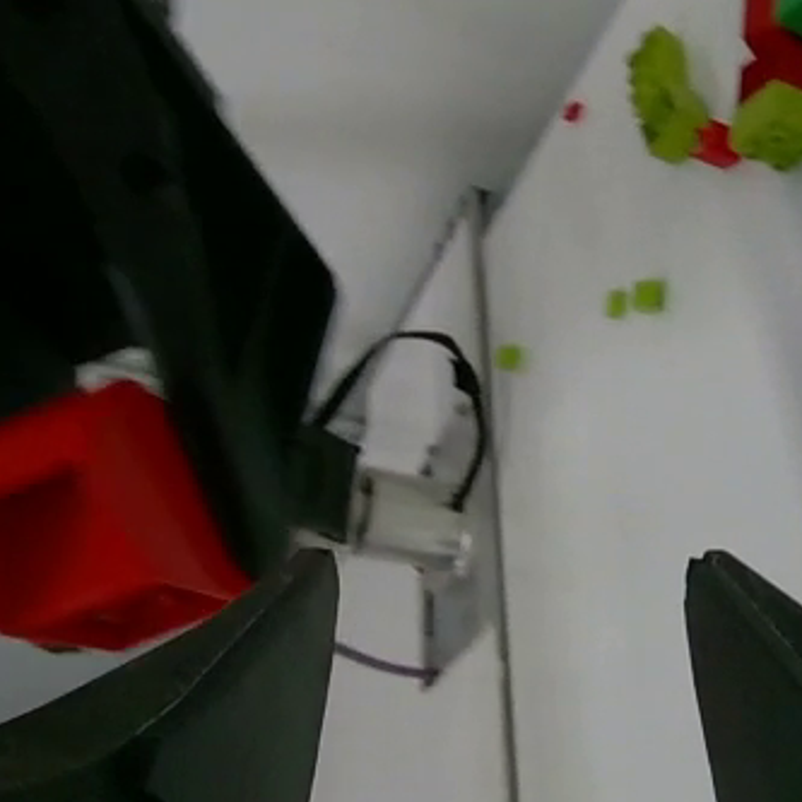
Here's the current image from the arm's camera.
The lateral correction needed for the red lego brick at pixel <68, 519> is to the left.
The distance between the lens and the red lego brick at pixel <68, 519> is 156 millimetres.
